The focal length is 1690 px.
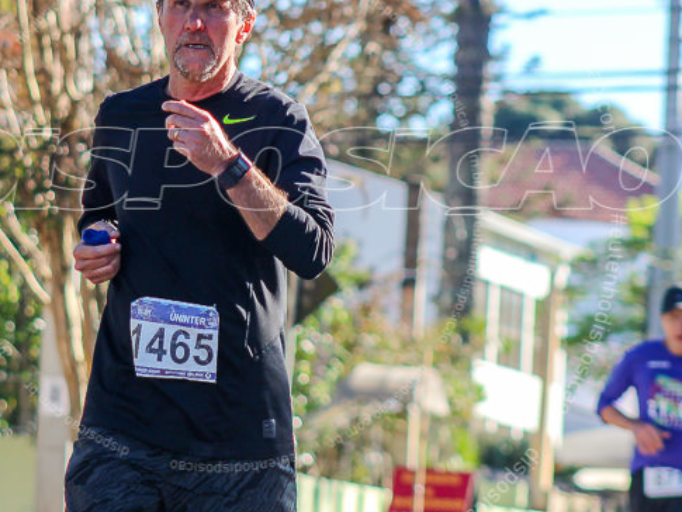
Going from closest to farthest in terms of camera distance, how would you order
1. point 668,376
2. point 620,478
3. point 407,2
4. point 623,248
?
1. point 668,376
2. point 407,2
3. point 623,248
4. point 620,478

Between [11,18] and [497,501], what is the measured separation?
20.1 meters

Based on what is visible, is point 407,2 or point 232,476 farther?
point 407,2

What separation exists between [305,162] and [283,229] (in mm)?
248

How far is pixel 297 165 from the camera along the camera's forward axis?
11.8 ft

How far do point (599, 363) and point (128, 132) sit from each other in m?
22.2

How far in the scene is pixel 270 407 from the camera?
11.9 ft

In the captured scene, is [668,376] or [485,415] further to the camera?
[485,415]

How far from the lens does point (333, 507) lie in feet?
57.5

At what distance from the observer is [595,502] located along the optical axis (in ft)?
113

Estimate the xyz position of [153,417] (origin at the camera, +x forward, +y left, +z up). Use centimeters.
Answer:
(357, 40, -34)

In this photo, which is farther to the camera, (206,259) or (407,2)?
(407,2)

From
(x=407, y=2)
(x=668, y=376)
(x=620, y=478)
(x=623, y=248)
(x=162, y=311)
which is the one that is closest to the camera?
(x=162, y=311)

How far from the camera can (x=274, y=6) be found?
9.70 m

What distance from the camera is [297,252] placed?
3.44 meters

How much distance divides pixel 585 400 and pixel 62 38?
30.5 meters

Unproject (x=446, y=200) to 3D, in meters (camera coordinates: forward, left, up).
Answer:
(23.69, -1.46, 0.78)

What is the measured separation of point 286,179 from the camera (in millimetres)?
3582

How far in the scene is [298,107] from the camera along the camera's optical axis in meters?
3.69

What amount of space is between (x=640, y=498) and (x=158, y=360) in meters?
4.27

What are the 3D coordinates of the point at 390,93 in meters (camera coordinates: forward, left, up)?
(11.41, -0.33, 1.09)

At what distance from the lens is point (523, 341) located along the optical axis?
32.9m

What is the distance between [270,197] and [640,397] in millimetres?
4385
